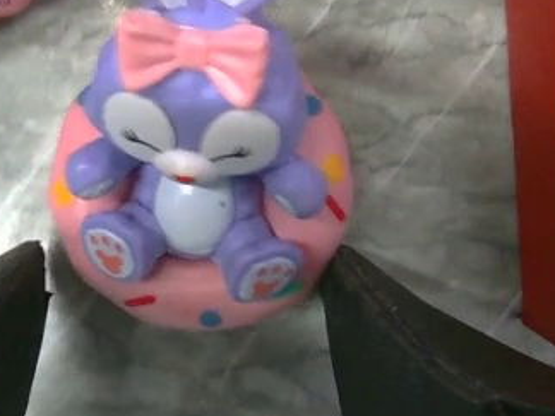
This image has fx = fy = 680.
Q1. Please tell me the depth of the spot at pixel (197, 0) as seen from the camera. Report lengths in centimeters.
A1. Maybe 9 centimeters.

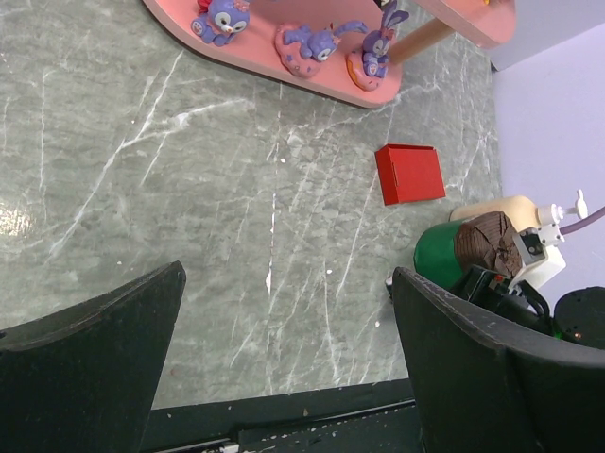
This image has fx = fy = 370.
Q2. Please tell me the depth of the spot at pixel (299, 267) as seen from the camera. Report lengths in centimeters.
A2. Maybe 42 centimeters.

